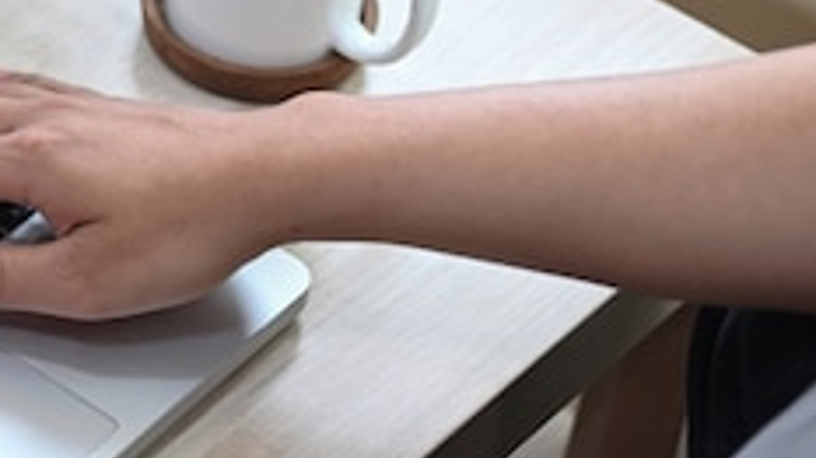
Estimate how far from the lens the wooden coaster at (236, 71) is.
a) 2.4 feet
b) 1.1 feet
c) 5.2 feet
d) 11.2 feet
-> c) 5.2 feet
